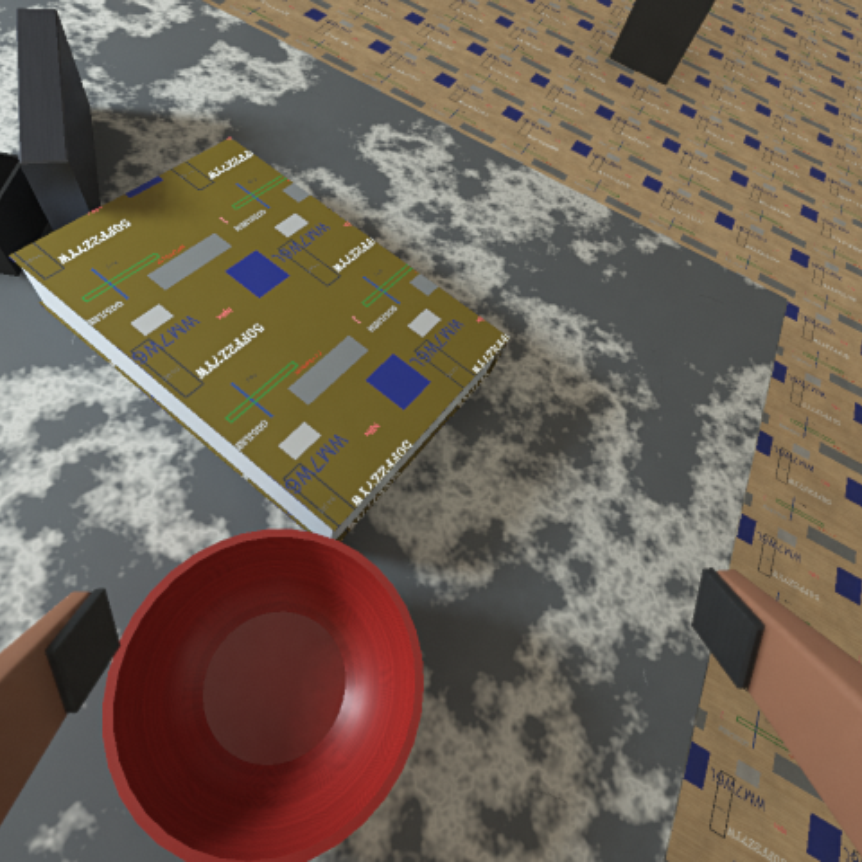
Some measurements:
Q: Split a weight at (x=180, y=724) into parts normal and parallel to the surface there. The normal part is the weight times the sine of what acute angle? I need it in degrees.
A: 44
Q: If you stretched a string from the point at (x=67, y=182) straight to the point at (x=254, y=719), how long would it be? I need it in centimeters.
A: 24.4
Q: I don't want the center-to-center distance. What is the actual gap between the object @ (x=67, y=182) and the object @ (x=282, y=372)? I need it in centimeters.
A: 0.8
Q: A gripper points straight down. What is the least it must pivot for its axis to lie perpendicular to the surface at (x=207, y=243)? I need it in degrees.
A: 0
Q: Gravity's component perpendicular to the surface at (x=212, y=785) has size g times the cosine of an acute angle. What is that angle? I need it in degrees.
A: 48
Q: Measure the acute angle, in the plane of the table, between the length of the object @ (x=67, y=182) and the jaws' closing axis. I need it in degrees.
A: 74
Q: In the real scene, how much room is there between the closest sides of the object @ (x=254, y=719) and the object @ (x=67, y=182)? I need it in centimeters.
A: 18.3
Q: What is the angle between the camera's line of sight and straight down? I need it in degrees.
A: 30
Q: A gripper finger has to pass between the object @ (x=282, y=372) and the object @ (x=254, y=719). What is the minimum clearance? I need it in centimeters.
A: 0.5
